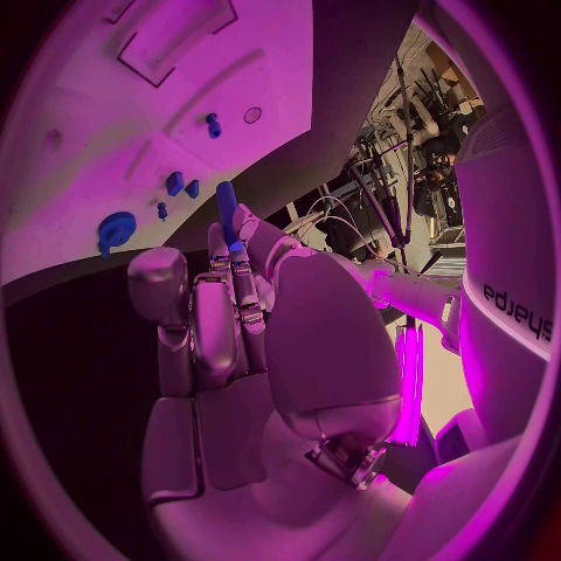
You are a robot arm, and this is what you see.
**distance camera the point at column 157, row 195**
17.8 centimeters.

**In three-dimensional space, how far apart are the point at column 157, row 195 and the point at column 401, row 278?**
55.8 centimeters.

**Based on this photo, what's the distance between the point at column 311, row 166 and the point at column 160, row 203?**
37.5 centimeters.

